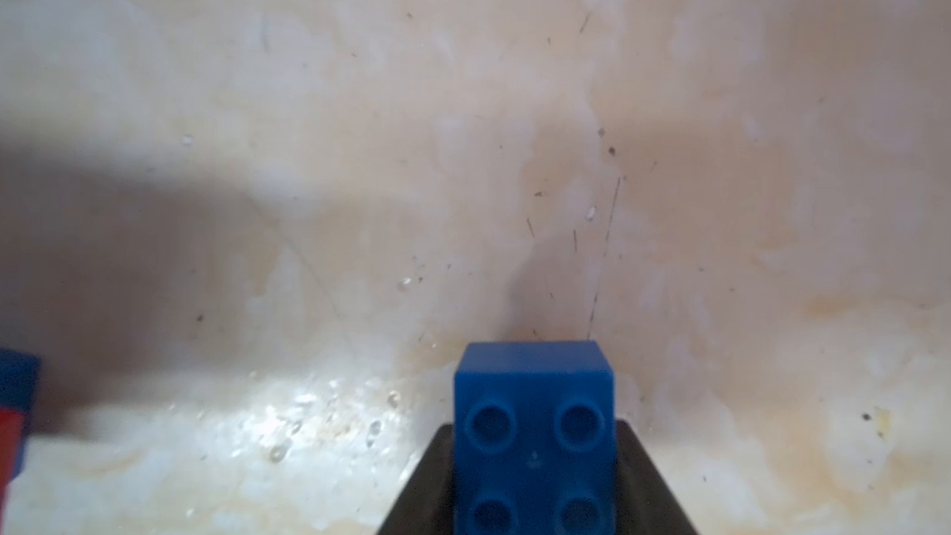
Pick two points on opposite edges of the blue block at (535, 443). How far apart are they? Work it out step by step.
Real size ≈ 3.3 cm
Edge pixels: (454, 443), (615, 443)
Apparent size = 615 - 454 = 161 px
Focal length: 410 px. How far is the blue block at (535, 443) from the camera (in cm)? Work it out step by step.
Depth = focal length · real size / apparent size = 410 · 3.3 / 161 = 8.4 cm
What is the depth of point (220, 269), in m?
0.110
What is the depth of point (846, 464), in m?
0.130
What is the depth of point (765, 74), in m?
0.118
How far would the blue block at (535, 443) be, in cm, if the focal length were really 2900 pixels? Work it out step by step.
Depth = focal length · real size / apparent size = 2900 · 3.3 / 161 = 59.4 cm
